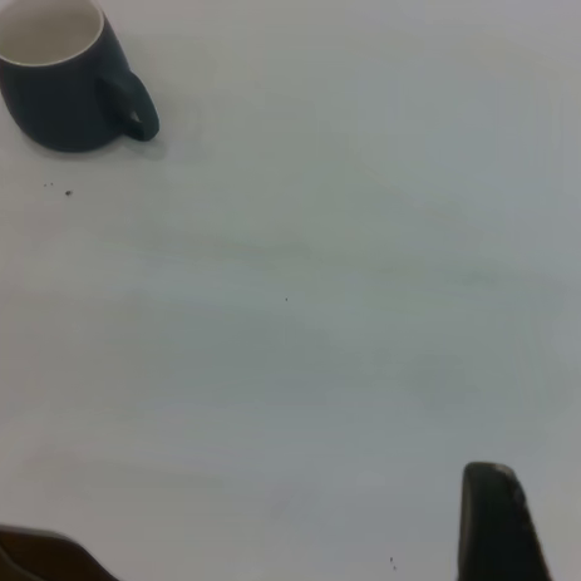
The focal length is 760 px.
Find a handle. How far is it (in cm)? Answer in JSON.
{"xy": [134, 106], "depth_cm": 54.8}
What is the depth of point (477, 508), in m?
0.107
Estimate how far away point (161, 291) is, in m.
0.529
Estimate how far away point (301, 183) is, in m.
0.576
